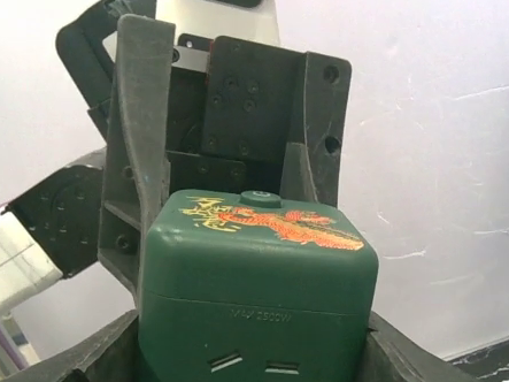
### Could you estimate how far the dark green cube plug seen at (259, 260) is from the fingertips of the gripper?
4.0 centimeters

